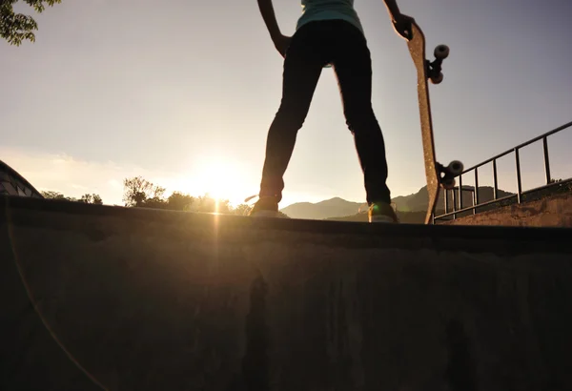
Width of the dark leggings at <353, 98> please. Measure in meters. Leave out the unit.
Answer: 0.33
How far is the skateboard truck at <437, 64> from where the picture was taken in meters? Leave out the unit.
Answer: 1.82
